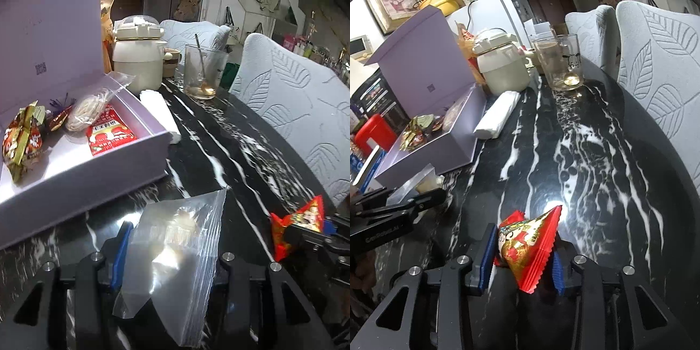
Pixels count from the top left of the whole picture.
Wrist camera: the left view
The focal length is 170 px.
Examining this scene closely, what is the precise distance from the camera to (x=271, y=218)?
0.15 meters

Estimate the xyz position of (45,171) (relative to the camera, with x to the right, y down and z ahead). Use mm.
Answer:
(-156, -6, 156)

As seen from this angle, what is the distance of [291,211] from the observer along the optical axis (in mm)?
173

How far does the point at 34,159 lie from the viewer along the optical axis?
0.14m

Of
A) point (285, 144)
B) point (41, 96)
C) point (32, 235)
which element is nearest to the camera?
point (32, 235)

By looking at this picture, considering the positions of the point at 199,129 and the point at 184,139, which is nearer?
the point at 184,139

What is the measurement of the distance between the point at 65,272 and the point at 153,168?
0.392ft

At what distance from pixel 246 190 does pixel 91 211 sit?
17.1 centimetres

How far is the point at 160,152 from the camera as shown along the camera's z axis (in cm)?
14.9

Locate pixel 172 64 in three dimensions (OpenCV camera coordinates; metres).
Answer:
(-0.001, -0.279, 0.352)

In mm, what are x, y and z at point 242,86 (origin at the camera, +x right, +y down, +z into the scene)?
(184, -237, 373)

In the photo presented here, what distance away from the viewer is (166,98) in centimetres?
29.9

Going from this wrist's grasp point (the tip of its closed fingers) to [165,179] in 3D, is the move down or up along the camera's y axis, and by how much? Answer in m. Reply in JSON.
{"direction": "up", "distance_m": 0.036}

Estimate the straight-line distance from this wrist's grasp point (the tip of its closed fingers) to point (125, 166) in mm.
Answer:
56

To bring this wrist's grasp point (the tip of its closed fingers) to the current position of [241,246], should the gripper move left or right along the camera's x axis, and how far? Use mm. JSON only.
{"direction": "right", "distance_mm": 77}

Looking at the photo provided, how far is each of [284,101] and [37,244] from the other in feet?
1.66

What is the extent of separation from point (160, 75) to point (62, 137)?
21.1cm

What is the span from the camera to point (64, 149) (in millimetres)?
181

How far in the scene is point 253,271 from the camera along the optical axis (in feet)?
0.22

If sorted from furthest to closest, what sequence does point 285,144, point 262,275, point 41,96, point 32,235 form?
point 285,144 → point 41,96 → point 32,235 → point 262,275

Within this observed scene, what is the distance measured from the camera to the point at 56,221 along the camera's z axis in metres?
0.12

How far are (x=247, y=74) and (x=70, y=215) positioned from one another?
47.6 cm

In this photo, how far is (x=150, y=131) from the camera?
167mm

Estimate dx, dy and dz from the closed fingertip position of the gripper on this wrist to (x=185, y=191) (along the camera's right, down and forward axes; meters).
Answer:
(0.022, -0.024, 0.043)

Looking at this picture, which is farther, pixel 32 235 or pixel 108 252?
pixel 32 235

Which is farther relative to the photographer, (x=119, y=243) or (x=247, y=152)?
(x=247, y=152)

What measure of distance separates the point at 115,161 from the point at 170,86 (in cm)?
29.8
